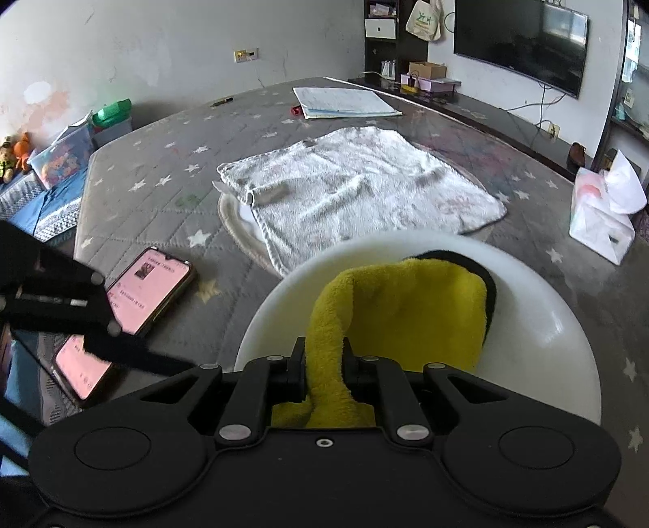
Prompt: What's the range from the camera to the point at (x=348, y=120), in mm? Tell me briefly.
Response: Measured from the camera, the point at (x=348, y=120) is 522 millimeters away.

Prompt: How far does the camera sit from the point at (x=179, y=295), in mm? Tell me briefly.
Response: The camera sees the point at (x=179, y=295) at a depth of 248 millimeters.

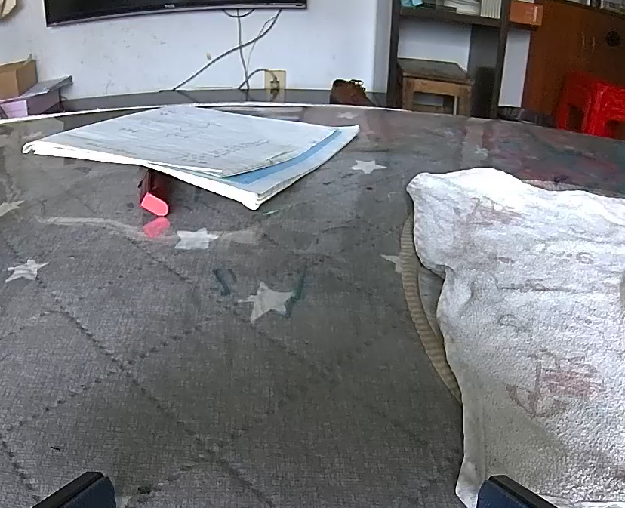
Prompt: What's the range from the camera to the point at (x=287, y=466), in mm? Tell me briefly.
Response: Measured from the camera, the point at (x=287, y=466) is 167 millimeters away.

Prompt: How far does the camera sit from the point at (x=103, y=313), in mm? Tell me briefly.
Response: The camera sees the point at (x=103, y=313) at a depth of 237 millimeters.

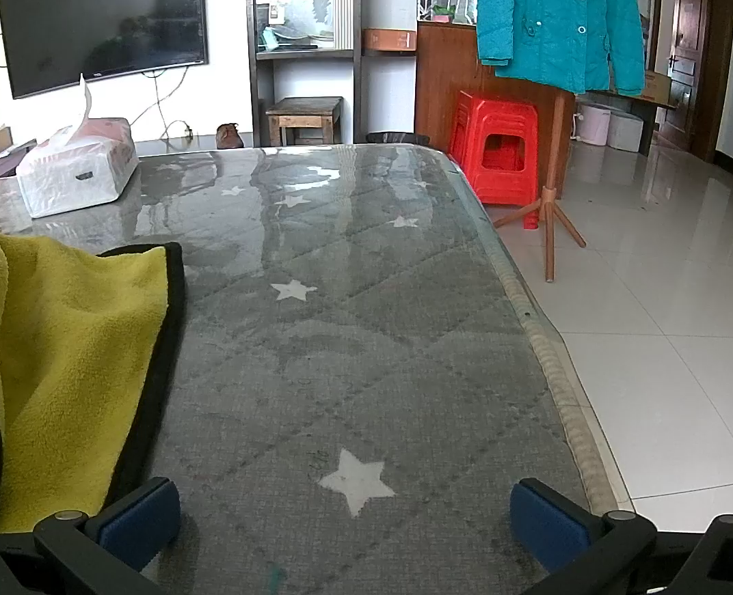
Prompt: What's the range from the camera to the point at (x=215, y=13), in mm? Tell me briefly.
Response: Measured from the camera, the point at (x=215, y=13) is 1996 millimeters away.

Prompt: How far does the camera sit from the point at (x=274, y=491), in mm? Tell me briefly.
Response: The camera sees the point at (x=274, y=491) at a depth of 156 millimeters.

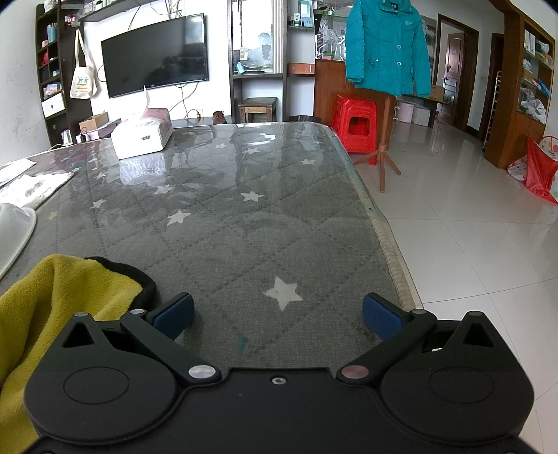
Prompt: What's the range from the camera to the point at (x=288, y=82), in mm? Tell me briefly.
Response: Measured from the camera, the point at (x=288, y=82) is 1920 millimeters away.

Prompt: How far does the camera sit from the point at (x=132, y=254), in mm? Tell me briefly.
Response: The camera sees the point at (x=132, y=254) at a depth of 195 millimeters.

